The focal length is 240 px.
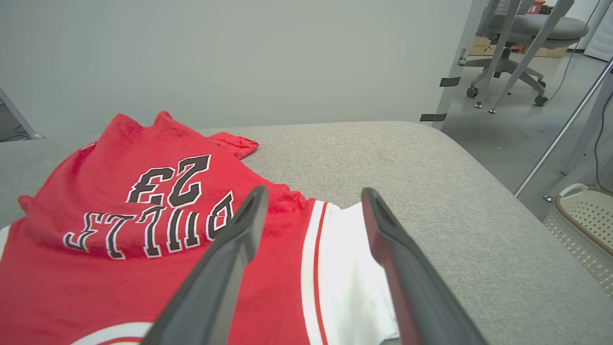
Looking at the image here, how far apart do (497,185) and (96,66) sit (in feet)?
2.793

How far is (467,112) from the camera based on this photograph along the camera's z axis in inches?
53.57

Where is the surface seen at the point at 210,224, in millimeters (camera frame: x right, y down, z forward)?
(-88, 48, 216)

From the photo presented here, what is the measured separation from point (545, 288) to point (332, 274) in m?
0.192

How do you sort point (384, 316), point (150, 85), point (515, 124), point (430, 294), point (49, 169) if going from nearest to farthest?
point (430, 294), point (384, 316), point (49, 169), point (150, 85), point (515, 124)

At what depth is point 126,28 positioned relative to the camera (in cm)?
49.2

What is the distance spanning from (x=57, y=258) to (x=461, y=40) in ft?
2.409

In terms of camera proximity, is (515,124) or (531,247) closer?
(531,247)

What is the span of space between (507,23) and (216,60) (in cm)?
135.4

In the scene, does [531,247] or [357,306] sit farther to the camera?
[531,247]

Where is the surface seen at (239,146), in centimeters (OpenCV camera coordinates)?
(-9.8, -3.8, 34.5)

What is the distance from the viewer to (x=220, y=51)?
522 millimetres

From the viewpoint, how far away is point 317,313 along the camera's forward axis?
17.2cm

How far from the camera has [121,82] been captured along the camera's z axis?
22.39 inches

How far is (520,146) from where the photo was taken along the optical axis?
1072mm

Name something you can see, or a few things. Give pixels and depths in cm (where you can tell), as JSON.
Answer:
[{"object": "garment", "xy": [134, 216], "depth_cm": 23.2}, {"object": "pale perforated basket", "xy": [584, 216]}, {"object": "office chair", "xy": [522, 33], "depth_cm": 117.8}]

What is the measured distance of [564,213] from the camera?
54.3cm

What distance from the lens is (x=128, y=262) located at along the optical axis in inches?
7.91
